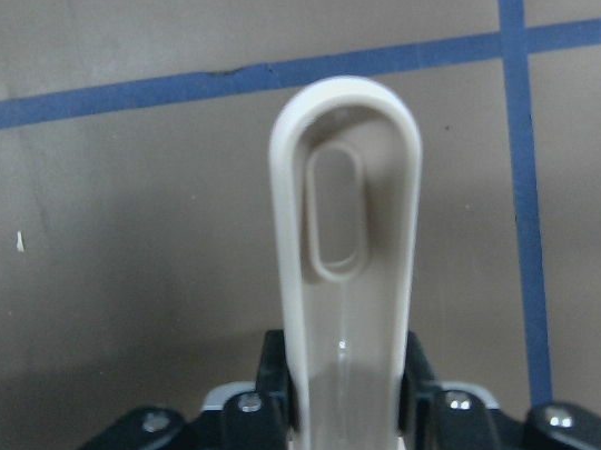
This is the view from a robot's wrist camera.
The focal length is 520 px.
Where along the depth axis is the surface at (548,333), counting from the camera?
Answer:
21.4 cm
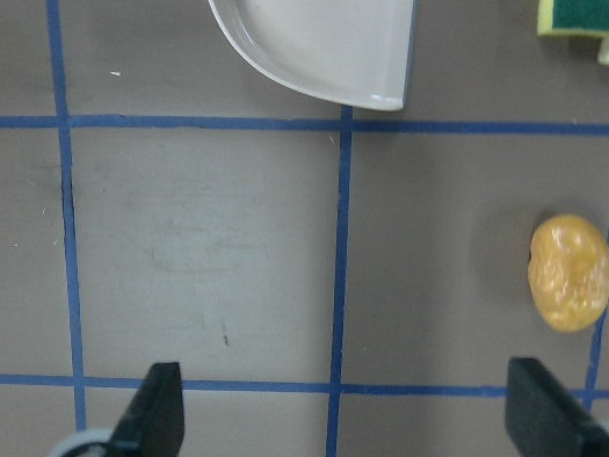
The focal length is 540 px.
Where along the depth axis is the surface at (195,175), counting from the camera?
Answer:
46.2 cm
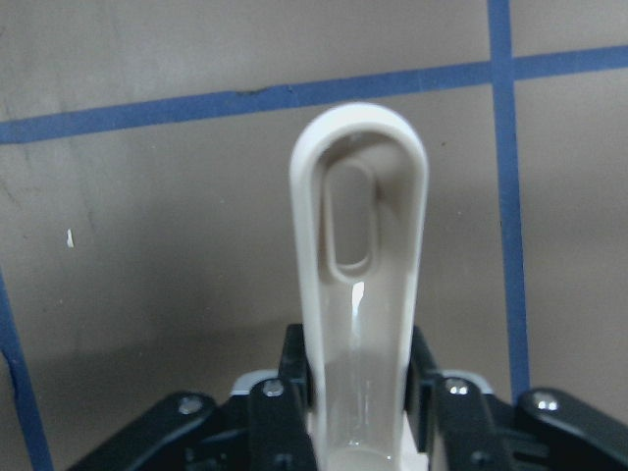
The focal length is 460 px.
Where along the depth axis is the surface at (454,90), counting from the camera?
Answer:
20.1 cm
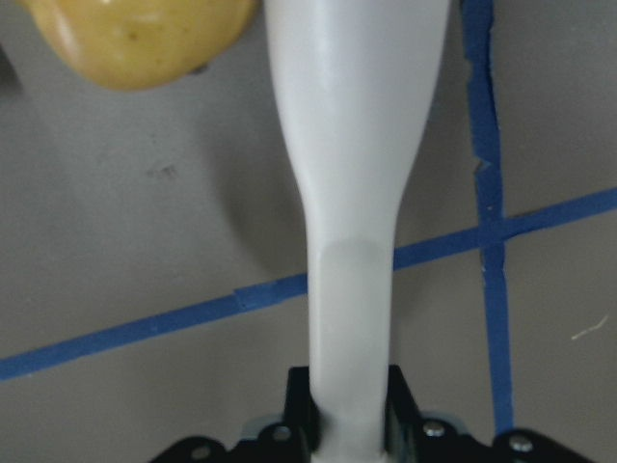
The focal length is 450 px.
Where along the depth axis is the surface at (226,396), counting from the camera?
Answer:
20.2 cm
